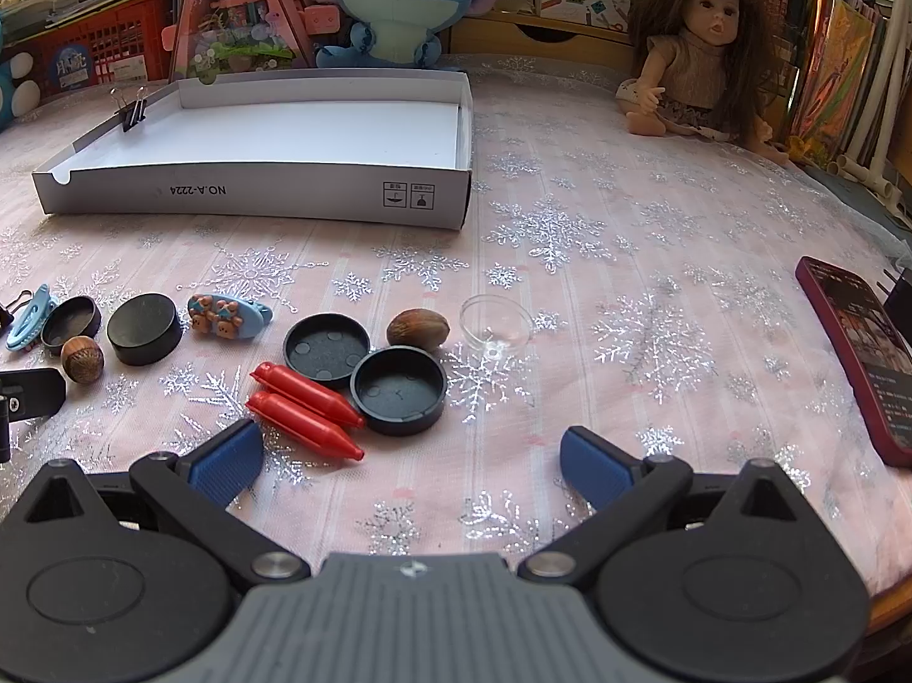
Operator: Tap the round black cap at 142,329 on its right side, camera view. Does the round black cap at 142,329 end up farther or closer, relative to the brown nut at 422,329?
Robot: farther
Operator: Which half, top or bottom, does the round black cap at 142,329 occupy after the frame is given a three-quarter turn anticlockwise?
Robot: top
